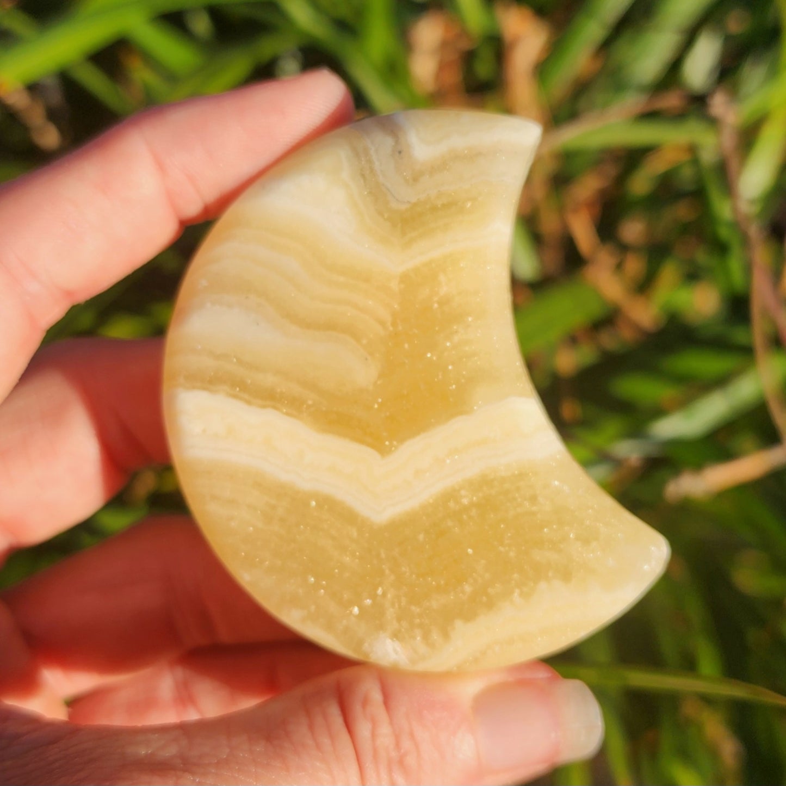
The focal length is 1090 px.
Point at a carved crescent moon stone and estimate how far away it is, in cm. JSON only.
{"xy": [388, 409], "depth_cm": 12.1}
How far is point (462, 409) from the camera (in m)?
0.122
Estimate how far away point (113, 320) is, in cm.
17.4
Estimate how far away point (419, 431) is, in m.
0.121
